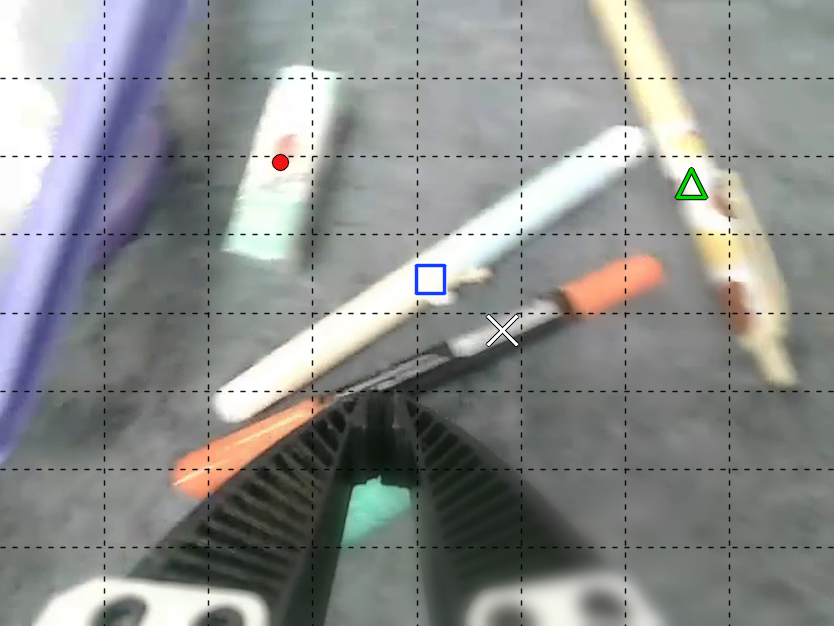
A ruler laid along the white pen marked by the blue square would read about 14 cm.
